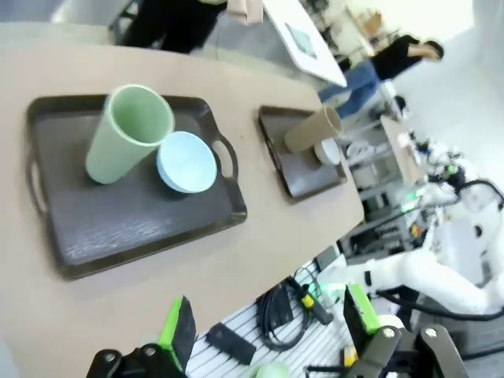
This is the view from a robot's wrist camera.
(1) Teleop here, how wide is the tan cup seen at column 323, row 125 so I can set the jaws? No need to be exact. Reply in plain English.
Solution: The tan cup seen at column 323, row 125 is approximately 7 cm in width.
(2) How long does the tan cup seen at column 323, row 125 measure from end to end? No need to be exact. Reply in plain English.
Solution: The real-world length of the tan cup seen at column 323, row 125 comes to approximately 17 cm.
(3) which one closer to camera, the pale green cup seen at column 137, row 120 or the light blue bowl seen at column 186, row 161? Reply in plain English.
Solution: Comparing the pale green cup seen at column 137, row 120 with the light blue bowl seen at column 186, row 161, the nearer to the camera is the pale green cup.
(4) please estimate depth for the tan cup seen at column 323, row 125
No need to be exact. Reply in plain English.
Solution: The range from the camera to the tan cup seen at column 323, row 125 is 72 cm.
